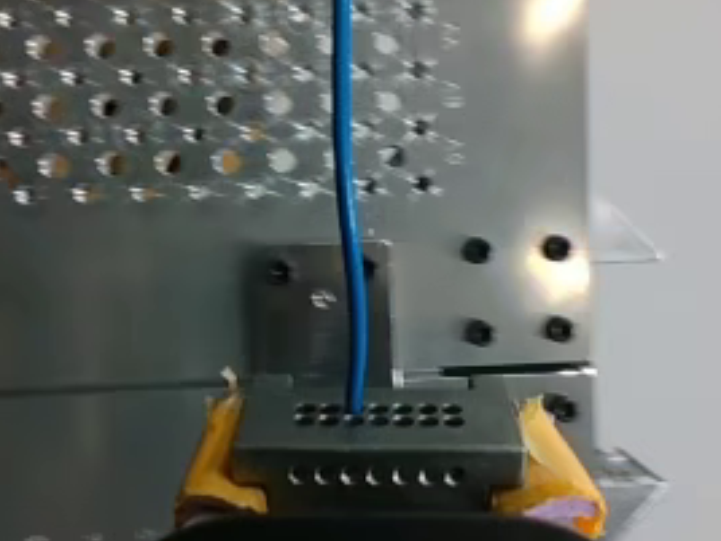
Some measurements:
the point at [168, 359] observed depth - 11.6 inches
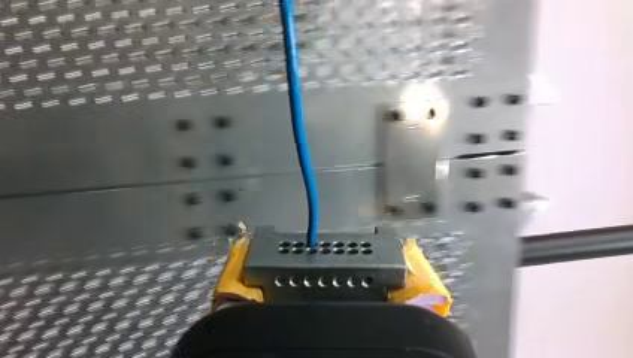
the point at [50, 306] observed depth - 15.0 inches
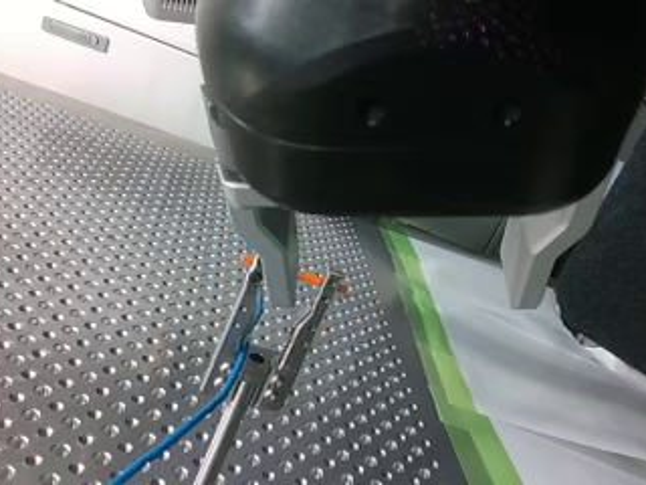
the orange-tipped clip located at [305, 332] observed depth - 8.6 inches
